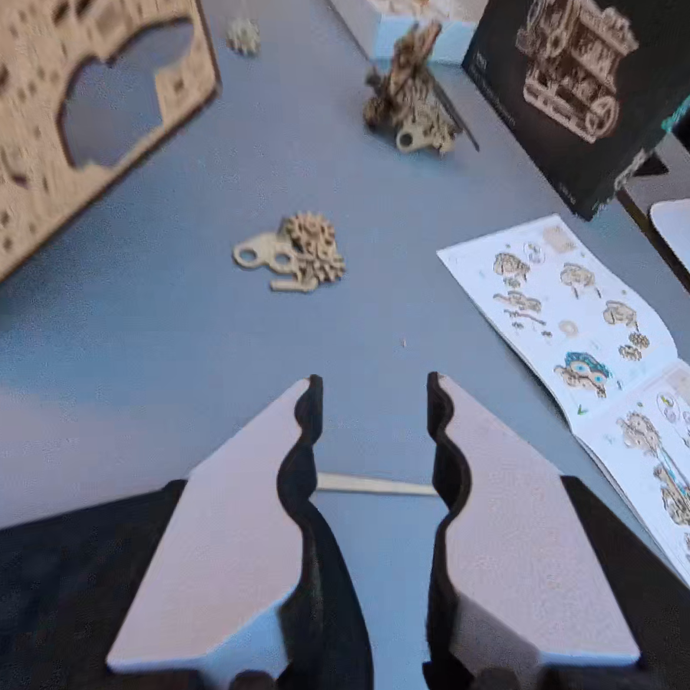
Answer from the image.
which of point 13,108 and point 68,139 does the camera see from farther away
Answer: point 68,139
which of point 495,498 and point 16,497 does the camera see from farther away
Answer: point 16,497
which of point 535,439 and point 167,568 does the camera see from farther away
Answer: point 535,439
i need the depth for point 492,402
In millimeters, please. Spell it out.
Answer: two hundred eighty-three millimetres
